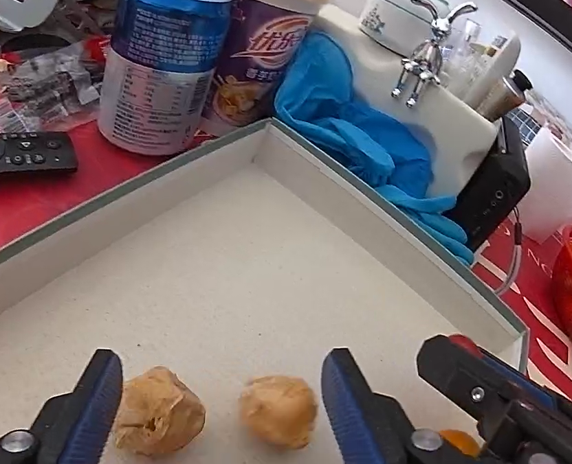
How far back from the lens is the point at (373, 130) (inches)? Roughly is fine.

About 11 inches

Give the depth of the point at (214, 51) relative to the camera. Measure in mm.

About 214 millimeters

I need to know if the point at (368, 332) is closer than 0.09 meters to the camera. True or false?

False

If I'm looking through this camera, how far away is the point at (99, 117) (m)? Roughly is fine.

About 0.23 meters

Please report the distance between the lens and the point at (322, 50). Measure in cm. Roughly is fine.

About 27 centimeters

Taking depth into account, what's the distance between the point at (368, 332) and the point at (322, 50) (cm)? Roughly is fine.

About 18 centimeters

